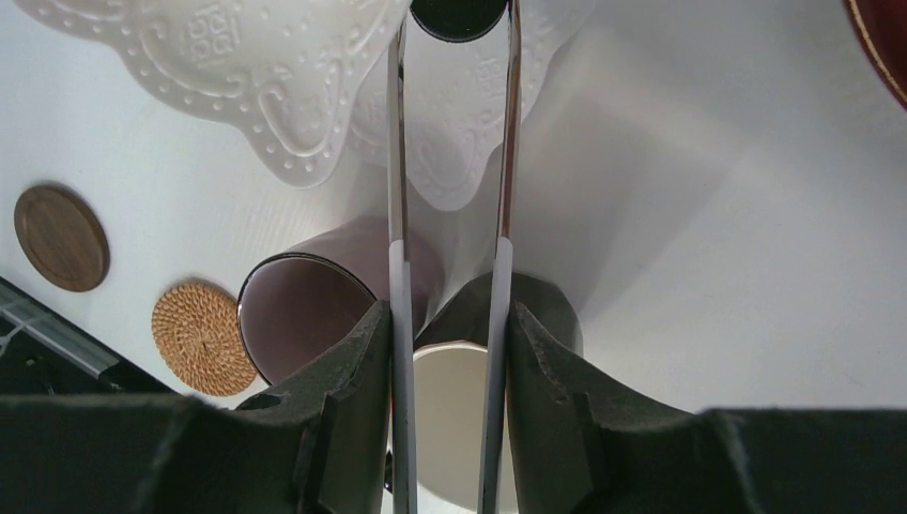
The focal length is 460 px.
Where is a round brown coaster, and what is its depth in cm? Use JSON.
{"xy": [194, 318], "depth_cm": 35.7}
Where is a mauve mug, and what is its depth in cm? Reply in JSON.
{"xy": [312, 288], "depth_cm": 23.1}
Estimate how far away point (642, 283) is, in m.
0.258
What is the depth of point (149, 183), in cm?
33.2
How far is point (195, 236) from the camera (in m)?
0.337
